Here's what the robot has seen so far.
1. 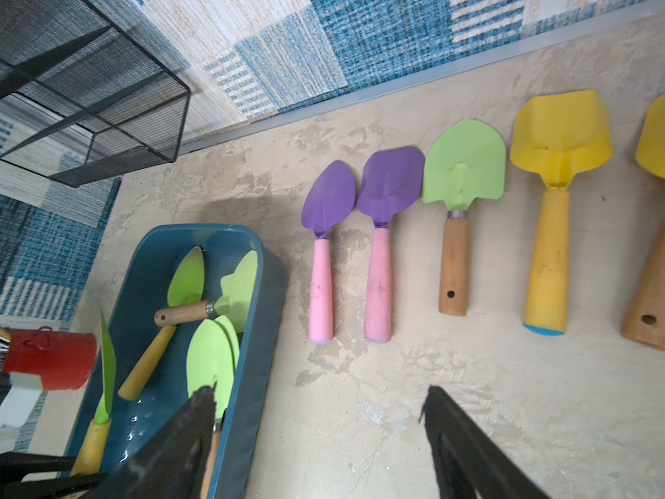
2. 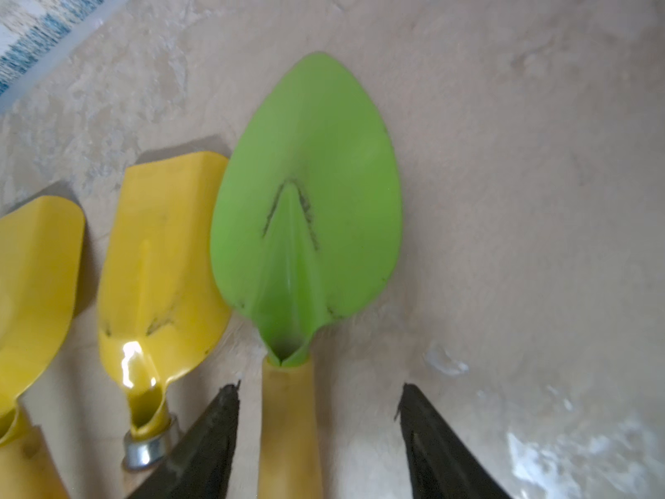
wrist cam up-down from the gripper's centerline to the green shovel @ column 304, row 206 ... 58 mm up
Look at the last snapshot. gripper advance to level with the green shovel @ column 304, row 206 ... 24 mm
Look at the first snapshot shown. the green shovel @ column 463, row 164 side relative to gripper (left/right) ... Right
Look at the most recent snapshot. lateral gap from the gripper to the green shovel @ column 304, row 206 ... 6 mm left
